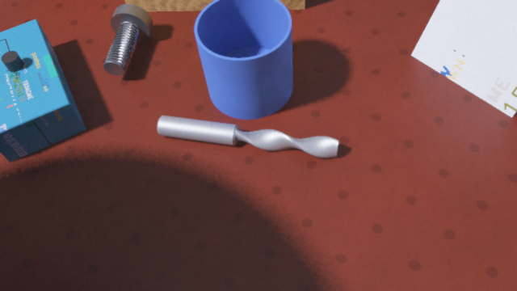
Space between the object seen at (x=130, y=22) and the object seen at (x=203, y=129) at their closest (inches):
1.5
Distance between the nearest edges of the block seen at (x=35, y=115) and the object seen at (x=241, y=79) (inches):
2.7
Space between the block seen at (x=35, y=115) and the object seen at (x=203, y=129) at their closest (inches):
1.6
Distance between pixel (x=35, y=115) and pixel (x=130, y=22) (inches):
3.1
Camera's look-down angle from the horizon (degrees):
56
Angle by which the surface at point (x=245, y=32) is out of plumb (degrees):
0
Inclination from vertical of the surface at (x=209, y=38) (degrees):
0
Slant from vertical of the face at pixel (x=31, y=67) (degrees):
90
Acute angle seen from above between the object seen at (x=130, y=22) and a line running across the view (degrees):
82
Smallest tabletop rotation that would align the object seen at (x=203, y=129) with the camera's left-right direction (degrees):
12
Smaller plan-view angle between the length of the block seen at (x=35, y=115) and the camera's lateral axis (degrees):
62
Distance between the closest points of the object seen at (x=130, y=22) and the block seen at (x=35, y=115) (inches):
0.9
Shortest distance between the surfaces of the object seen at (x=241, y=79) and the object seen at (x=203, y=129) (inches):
0.3
